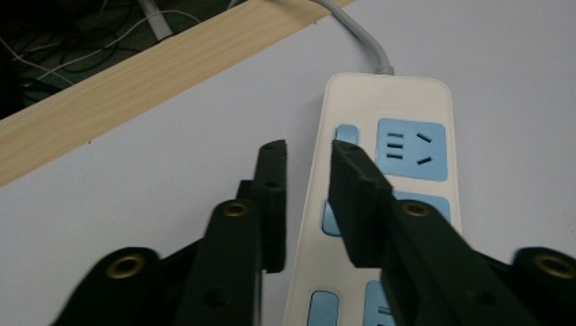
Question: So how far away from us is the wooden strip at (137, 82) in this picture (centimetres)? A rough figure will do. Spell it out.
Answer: twenty-seven centimetres

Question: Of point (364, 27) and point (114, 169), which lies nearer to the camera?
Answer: point (114, 169)

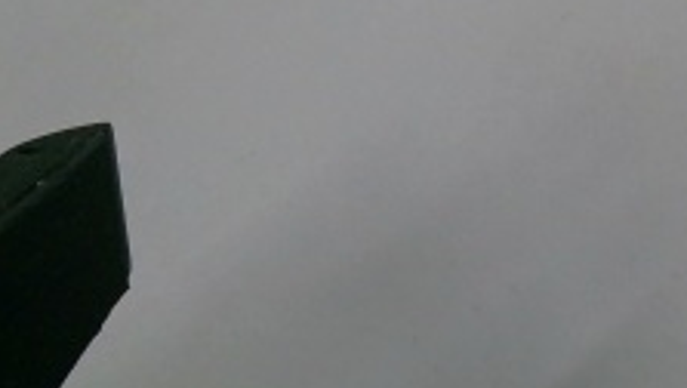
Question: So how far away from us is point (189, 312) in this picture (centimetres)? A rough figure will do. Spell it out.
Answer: nineteen centimetres

